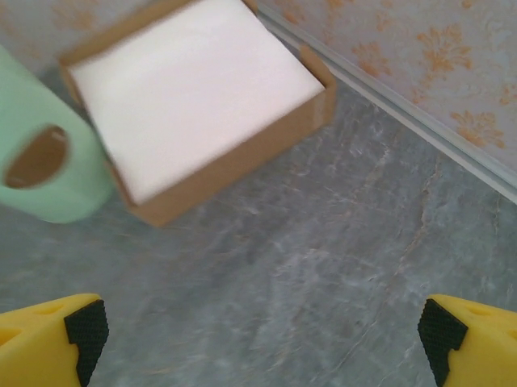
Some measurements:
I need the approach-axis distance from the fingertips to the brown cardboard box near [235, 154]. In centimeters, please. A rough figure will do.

19 cm

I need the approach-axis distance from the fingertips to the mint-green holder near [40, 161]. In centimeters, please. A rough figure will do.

16 cm

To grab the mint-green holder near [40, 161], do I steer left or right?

left

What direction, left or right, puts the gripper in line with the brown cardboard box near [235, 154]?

left

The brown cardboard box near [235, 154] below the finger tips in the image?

no

